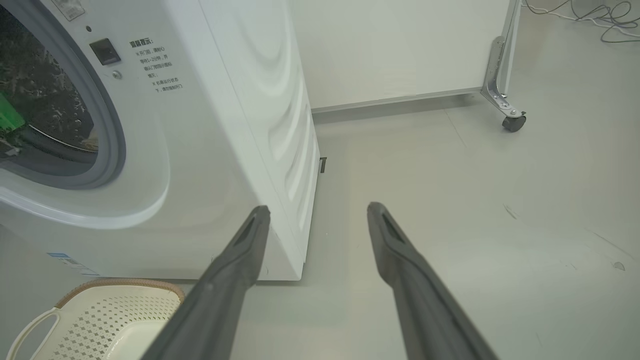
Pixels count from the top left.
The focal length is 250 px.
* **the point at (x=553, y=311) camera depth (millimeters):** 400
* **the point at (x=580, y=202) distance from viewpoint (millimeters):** 544
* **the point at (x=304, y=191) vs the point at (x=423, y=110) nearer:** point at (x=304, y=191)
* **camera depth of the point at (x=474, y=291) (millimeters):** 449
